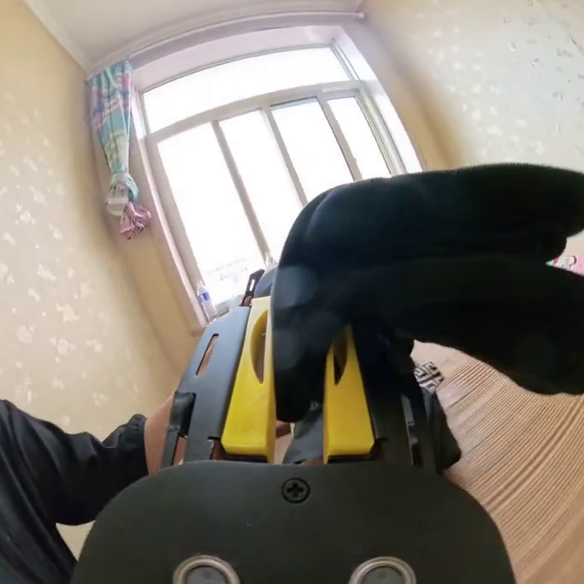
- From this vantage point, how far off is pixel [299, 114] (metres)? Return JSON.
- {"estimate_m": 1.769}
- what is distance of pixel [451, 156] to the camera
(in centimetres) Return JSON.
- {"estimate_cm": 165.1}
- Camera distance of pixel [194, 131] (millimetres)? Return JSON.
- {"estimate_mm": 1664}
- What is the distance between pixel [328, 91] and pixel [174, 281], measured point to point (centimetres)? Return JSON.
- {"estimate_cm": 213.0}
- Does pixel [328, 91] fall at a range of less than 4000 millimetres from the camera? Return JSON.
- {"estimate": true}
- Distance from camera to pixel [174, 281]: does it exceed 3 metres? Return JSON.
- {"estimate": false}
